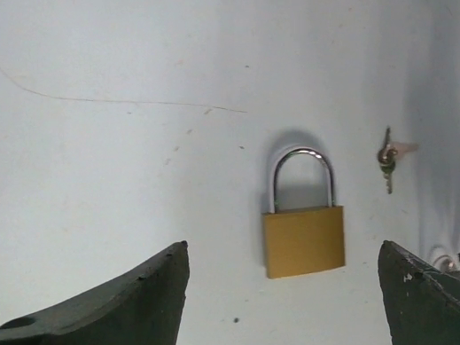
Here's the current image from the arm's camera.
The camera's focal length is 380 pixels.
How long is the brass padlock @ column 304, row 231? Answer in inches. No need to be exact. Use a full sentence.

Measured along its longest side, the brass padlock @ column 304, row 231 is about 4 inches.

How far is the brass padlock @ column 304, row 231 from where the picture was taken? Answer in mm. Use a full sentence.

The estimated depth of the brass padlock @ column 304, row 231 from the camera is 292 millimeters.

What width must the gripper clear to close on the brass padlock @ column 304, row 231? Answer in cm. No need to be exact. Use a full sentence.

Edge to edge, the brass padlock @ column 304, row 231 spans 6 centimeters.

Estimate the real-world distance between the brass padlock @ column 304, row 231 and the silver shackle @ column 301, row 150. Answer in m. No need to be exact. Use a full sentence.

The distance of the brass padlock @ column 304, row 231 from the silver shackle @ column 301, row 150 is about 0.06 meters.

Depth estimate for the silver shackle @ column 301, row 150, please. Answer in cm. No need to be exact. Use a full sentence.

From the viewpoint of this photo, the silver shackle @ column 301, row 150 is 30 centimeters away.

